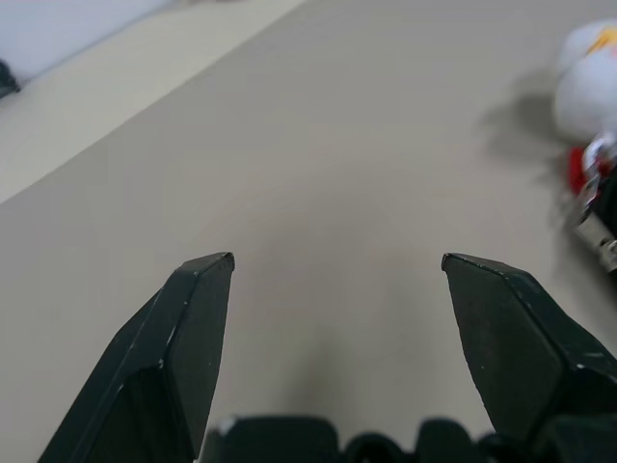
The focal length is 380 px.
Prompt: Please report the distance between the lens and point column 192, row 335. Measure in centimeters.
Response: Around 7.0 cm

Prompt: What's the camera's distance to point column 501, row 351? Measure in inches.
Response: Around 2.9 in

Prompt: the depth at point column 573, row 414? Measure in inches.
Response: Around 2.4 in

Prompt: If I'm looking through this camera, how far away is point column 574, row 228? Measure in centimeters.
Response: Around 16.9 cm

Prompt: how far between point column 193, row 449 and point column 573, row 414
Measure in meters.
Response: Around 0.065 m

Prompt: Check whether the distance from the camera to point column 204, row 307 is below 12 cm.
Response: Yep

